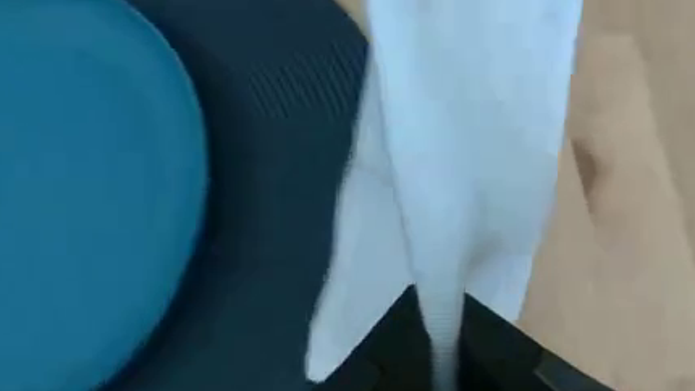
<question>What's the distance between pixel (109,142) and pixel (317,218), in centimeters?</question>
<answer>13.4</answer>
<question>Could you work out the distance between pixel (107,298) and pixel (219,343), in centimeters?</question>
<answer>6.9</answer>
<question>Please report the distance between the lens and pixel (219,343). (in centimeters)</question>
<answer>27.7</answer>
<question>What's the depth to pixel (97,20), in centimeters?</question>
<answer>32.6</answer>
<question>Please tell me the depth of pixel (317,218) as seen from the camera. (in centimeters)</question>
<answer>28.3</answer>
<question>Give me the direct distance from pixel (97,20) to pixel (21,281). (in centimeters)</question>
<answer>16.0</answer>
